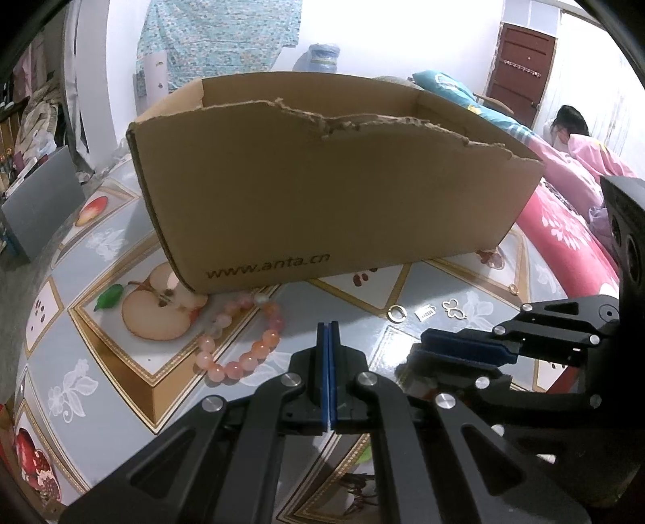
lens-to-point (429, 153) distance: 107 millimeters
point (142, 108) depth (from camera): 1213 millimeters
foreground pick, point (263, 104) vs point (245, 199): Point (263, 104)
point (290, 448) depth (from camera): 98 millimeters
measured depth of point (381, 321): 152 millimeters
depth at point (338, 113): 269 millimeters
3D dist point (290, 448) to point (429, 153): 162 millimeters
